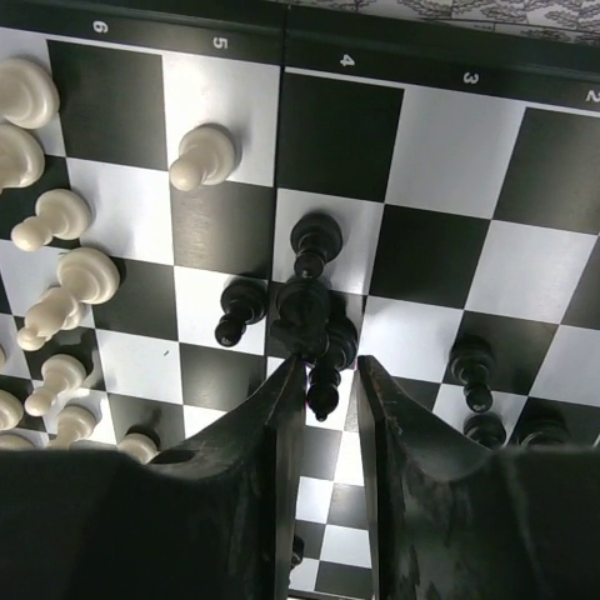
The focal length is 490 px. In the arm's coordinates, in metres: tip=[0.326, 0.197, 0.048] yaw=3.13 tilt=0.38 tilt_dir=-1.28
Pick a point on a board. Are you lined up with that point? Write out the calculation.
Board: at (429, 163)
Where the gripper would land: (327, 368)
Gap right in the picture ≈ 0.026 m
Gap up in the picture ≈ 0.057 m
Picture right, in the arm's axes = (cos(yaw), sin(yaw)) = (cos(3.13), sin(3.13)) = (-1.000, 0.012)
Picture up, in the arm's axes = (-sin(yaw), cos(yaw)) = (-0.012, -1.000)
Move = gap right * picture right + gap up * picture up = 0.026 * (-1.000, 0.012) + 0.057 * (-0.012, -1.000) = (-0.027, -0.057) m
New position = tip + move = (0.326, 0.197) + (-0.027, -0.057) = (0.299, 0.140) m
Length of the move = sqrt((-0.027)^2 + (-0.057)^2) = 0.063 m
Lined up (within 0.02 m)? 0.063 >= 0.02, so no
